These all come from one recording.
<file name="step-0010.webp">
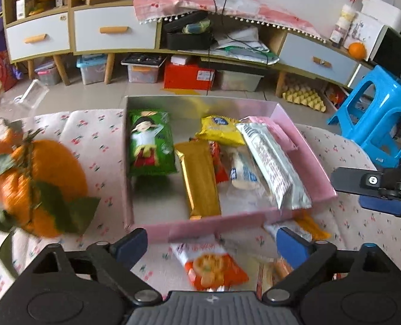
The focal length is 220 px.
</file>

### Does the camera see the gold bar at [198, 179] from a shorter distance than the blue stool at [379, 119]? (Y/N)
Y

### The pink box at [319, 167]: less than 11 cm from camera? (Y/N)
N

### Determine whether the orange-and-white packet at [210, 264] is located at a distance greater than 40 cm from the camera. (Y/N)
N

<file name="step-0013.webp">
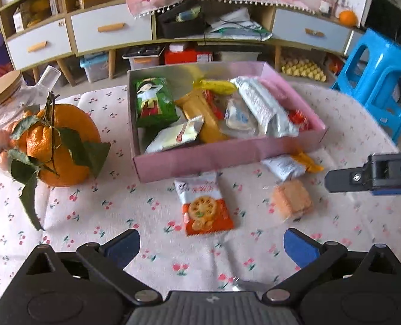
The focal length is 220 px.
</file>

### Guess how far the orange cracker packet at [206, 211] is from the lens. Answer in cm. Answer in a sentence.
I'd say 22.1 cm.

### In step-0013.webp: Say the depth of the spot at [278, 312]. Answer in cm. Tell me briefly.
4.8 cm from the camera.

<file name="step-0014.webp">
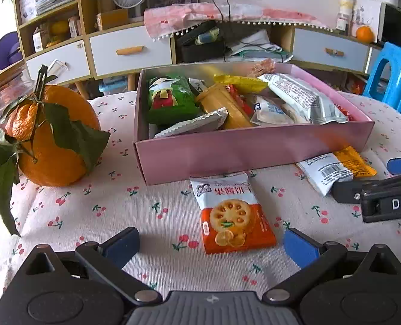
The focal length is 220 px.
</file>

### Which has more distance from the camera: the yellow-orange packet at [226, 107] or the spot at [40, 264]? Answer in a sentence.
The yellow-orange packet at [226, 107] is further.

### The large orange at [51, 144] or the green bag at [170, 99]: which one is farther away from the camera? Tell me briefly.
The green bag, I'd say.

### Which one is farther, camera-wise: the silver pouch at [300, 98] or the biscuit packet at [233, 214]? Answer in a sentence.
The silver pouch is more distant.

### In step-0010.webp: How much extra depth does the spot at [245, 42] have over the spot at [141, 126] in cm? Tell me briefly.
Around 62.6 cm, I think.

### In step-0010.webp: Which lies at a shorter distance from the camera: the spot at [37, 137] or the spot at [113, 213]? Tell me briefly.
The spot at [113, 213], by the look of it.

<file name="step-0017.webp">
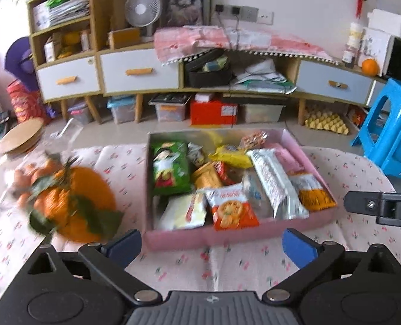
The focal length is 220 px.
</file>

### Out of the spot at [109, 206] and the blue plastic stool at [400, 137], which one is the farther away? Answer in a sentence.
The blue plastic stool at [400, 137] is the more distant one.

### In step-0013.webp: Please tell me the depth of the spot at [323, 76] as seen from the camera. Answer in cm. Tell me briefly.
110.1 cm from the camera.

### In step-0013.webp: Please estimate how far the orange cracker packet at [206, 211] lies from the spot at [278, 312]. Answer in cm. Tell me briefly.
Best guess: 17.3 cm.

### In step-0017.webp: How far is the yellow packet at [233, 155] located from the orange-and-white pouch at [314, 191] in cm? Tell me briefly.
roughly 12.9 cm

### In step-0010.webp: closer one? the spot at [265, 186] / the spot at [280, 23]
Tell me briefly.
The spot at [265, 186], it seems.

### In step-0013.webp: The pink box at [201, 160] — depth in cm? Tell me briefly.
24.8 cm, roughly.

